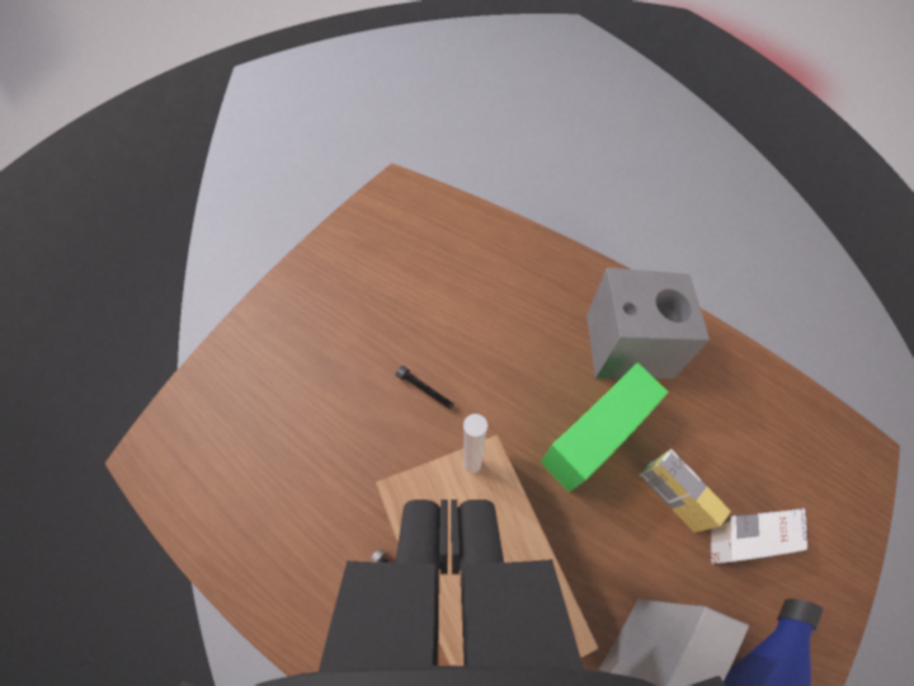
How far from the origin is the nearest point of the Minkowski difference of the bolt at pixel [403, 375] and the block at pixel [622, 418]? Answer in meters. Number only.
0.068
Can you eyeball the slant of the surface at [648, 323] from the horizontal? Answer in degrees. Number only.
0
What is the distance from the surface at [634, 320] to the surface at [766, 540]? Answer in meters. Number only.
0.170
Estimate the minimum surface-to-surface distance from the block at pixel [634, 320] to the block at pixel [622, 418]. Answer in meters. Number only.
0.008
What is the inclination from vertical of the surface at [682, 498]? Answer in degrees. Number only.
0
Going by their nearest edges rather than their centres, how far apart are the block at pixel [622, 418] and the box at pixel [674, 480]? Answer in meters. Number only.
0.026
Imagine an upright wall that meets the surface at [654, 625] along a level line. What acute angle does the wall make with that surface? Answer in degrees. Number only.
0
